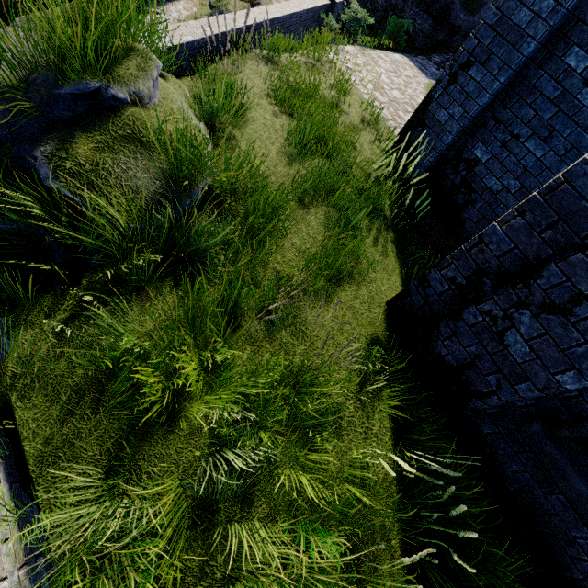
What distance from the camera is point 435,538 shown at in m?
2.84

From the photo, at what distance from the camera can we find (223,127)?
4.64m

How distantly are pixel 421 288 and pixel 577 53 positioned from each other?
4071mm

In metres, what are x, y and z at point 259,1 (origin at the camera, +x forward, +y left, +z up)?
(15.21, 1.78, 15.14)

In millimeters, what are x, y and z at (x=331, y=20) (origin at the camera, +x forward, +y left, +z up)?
(10891, -1378, 10125)

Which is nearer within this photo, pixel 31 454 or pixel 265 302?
pixel 31 454

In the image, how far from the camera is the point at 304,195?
15.5ft

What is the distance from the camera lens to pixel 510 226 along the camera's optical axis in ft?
8.87

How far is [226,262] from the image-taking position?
328 cm

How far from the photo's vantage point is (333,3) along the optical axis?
11883mm

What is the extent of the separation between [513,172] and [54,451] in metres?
6.98

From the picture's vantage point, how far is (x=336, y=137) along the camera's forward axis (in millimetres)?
5559

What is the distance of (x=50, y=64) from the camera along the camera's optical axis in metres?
2.97

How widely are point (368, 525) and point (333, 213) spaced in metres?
4.02

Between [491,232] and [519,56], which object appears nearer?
[491,232]

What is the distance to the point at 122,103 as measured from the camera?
3.20 meters

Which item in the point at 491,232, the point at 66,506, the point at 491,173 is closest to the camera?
the point at 66,506

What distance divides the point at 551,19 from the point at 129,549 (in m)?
7.57

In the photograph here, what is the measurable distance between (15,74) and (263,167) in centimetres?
287

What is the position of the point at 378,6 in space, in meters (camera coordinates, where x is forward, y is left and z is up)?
(17.08, -4.88, 16.68)

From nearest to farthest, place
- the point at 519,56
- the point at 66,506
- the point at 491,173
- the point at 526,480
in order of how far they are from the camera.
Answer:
the point at 66,506 → the point at 526,480 → the point at 519,56 → the point at 491,173

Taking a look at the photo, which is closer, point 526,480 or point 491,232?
point 491,232

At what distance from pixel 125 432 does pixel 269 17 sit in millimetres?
10669
